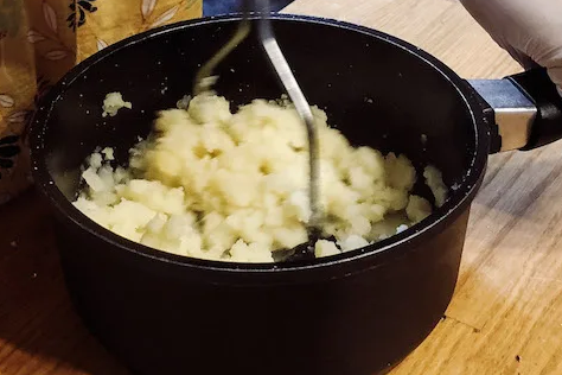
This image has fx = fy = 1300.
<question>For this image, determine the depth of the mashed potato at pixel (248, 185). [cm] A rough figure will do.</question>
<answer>61</answer>
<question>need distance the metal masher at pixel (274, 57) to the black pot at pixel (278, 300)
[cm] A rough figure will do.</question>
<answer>15</answer>
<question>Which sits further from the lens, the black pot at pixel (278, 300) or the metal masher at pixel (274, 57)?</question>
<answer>metal masher</answer>
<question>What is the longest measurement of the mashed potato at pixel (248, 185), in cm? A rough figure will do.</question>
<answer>17</answer>
